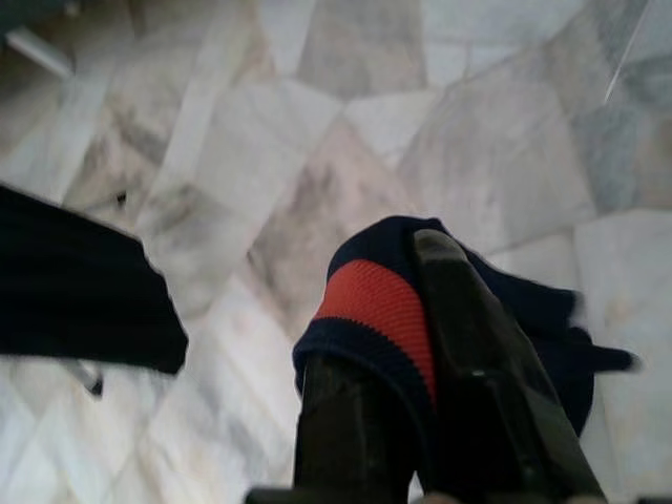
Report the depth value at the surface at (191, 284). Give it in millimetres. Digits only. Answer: 913
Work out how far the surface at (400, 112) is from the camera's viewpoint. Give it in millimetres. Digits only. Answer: 812
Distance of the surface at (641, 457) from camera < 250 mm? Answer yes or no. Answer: no
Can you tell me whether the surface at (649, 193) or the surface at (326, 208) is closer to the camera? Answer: surface at (649, 193)
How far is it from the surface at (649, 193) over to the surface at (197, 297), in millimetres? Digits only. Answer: 817
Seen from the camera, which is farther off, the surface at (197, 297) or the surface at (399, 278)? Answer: surface at (197, 297)
